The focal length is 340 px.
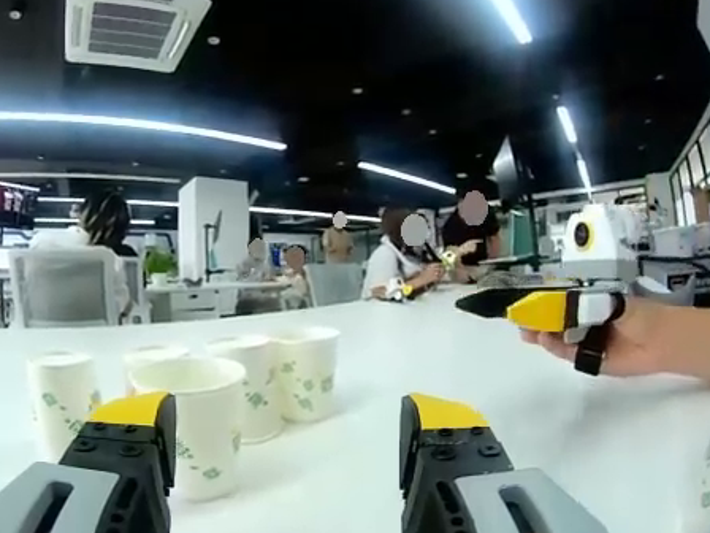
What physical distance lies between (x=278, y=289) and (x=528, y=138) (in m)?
4.014

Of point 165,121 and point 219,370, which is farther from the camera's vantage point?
point 165,121

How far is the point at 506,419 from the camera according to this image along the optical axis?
26.7 centimetres

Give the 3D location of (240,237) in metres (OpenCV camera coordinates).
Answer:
(-1.991, -0.504, 5.587)

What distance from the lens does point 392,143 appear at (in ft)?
14.343

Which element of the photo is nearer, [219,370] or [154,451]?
[154,451]

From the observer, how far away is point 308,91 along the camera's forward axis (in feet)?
9.788

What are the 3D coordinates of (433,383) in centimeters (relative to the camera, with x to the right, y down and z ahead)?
(9.9, 14.1, 38.7)

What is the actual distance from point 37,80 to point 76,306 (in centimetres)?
279.3

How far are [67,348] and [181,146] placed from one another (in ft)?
14.728

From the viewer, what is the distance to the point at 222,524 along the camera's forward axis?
13.8 centimetres

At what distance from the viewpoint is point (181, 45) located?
174.5 centimetres

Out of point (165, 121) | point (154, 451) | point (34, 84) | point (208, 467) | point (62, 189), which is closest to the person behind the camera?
point (154, 451)

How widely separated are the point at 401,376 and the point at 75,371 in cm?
36.2

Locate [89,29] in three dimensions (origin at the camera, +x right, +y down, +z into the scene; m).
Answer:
(-1.640, -1.551, 1.238)

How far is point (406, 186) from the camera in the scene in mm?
5758

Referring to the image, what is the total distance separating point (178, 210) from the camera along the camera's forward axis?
18.648 ft

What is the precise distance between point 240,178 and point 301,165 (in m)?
1.294

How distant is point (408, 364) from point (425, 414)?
1.286 feet

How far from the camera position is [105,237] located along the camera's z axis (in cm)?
96.3

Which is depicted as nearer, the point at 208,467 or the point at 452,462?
the point at 452,462

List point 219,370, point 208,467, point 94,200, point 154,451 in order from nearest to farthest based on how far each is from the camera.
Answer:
point 154,451 → point 208,467 → point 219,370 → point 94,200

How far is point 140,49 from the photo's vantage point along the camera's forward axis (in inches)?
65.08
